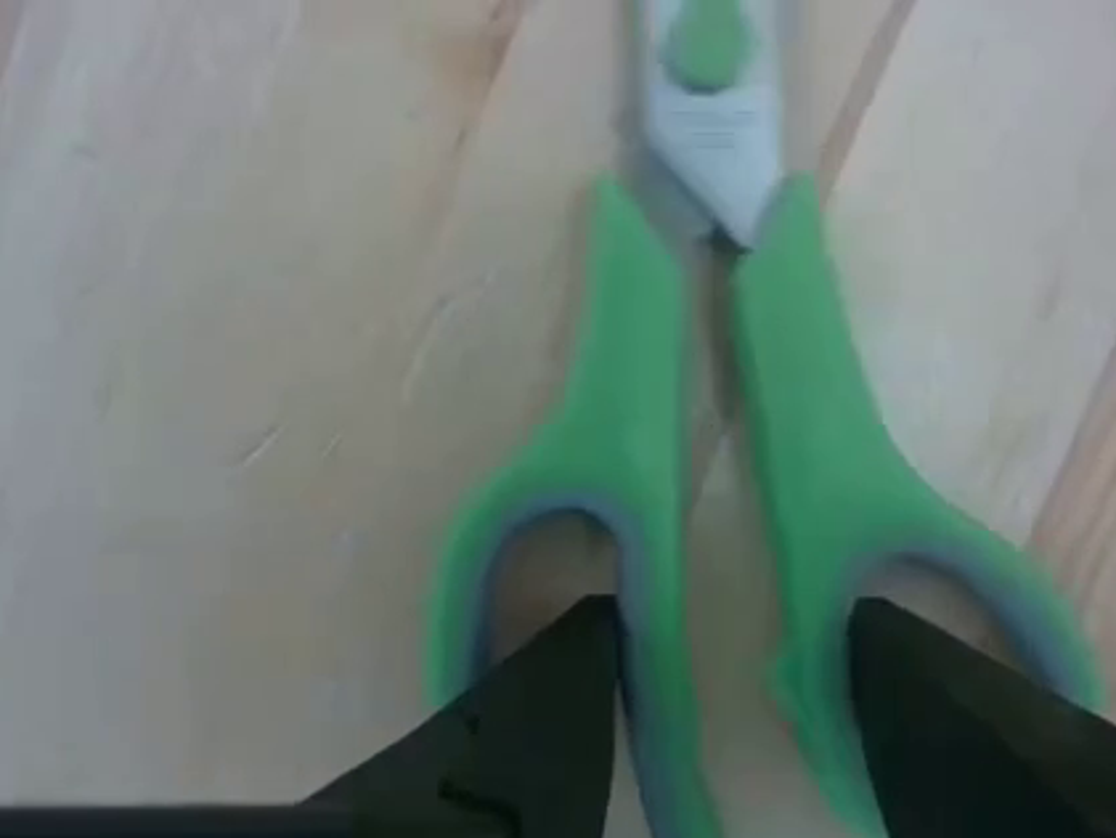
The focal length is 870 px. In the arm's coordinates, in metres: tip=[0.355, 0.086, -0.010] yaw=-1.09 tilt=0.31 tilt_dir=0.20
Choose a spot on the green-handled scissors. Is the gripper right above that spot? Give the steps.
Green-handled scissors: at (823, 436)
Spot straight below the gripper: (729, 623)
Gap right in the image ≈ 0.011 m
Gap up in the image ≈ 0.025 m
Image right, in the arm's axes = (cos(yaw), sin(yaw)) = (cos(-1.09), sin(-1.09)) = (0.462, -0.887)
Image up, in the arm's axes = (-sin(yaw), cos(yaw)) = (0.887, 0.462)
Move = gap right × image right + gap up × image up = 0.011 × (0.462, -0.887) + 0.025 × (0.887, 0.462) = (0.027, 0.002) m
Target = tip + move = (0.355, 0.086) + (0.027, 0.002) = (0.382, 0.088) m
Distance to move = √(0.027² + 0.002²) = 0.027 m
Lined up (within 0.02 m)? 0.027 ≥ 0.02, so no
